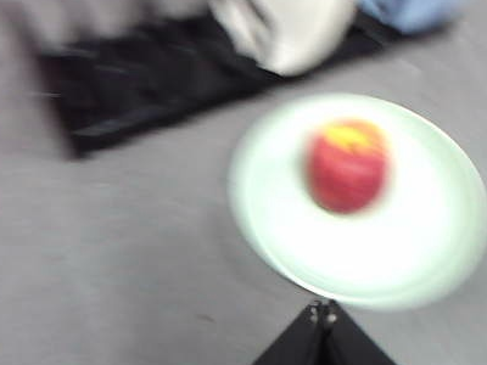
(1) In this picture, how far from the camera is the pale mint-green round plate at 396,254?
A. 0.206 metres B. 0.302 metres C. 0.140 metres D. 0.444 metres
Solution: D
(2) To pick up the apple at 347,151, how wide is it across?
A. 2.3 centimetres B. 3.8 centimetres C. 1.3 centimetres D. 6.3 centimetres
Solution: D
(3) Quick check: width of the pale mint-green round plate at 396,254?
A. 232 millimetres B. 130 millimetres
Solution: A
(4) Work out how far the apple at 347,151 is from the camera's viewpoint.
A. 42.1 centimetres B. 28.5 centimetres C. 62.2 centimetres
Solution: A
